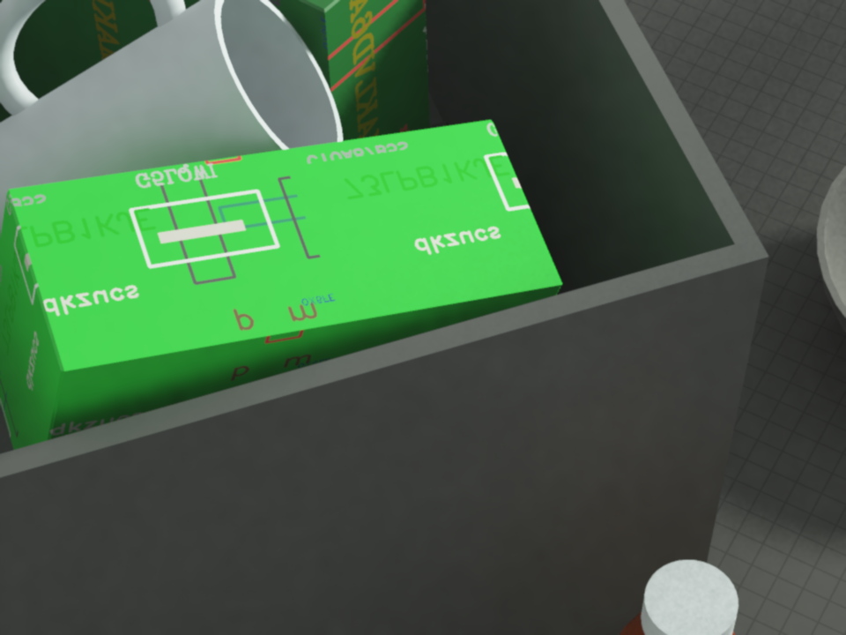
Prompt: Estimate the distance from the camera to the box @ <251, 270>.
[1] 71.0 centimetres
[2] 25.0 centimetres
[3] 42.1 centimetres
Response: 1

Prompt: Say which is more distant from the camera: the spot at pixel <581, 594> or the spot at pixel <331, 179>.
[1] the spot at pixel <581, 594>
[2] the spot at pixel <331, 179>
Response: 1

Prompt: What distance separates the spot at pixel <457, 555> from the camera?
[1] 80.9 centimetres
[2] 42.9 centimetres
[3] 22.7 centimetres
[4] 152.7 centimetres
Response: 1

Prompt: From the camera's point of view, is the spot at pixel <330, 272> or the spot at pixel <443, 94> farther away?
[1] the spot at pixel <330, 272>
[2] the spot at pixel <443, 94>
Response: 2

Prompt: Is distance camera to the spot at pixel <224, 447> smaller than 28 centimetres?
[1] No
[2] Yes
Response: 1

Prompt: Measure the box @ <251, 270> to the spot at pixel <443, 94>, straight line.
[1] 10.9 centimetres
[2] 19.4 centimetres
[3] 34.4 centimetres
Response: 3

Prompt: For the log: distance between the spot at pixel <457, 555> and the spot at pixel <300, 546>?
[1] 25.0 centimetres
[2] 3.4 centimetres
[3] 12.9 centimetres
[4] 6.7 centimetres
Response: 4

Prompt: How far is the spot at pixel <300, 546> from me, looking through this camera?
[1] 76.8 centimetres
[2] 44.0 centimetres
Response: 1

